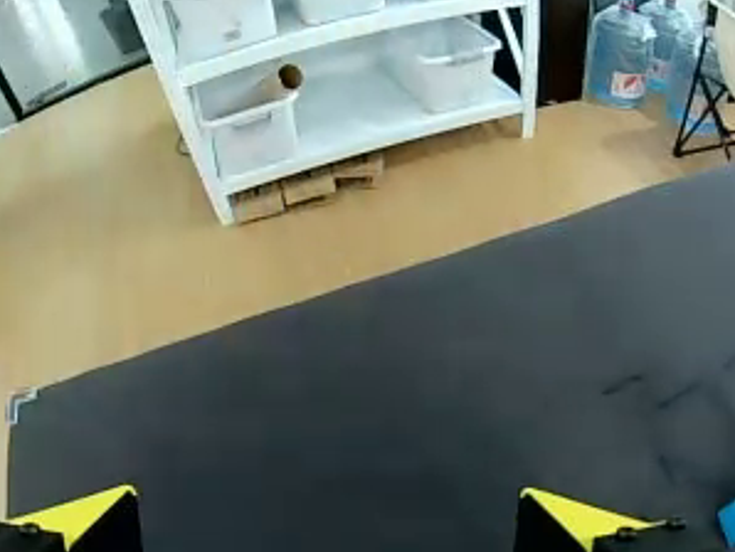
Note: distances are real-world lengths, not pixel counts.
### I'd like to know the distance between point column 247, row 294 and point column 450, row 109. No need to be exact.
3 ft

### Can you measure point column 358, row 405 to point column 415, row 33? No need to be exact.
5 ft

### Please tell me the depth of point column 415, row 33 as seen from the camera. No need to be exact.
5 ft

### is point column 161, row 129 behind point column 605, row 545 depth-wise
Yes or no?
Yes

### How far is point column 247, row 294 from where the picture was taken? No need to be exact.
5 ft

### Taking depth into account, what's the distance between point column 605, row 545 and point column 161, row 129? No need to be exact.
8 ft

### distance from camera to point column 213, row 264? No need to be exact.
5 ft

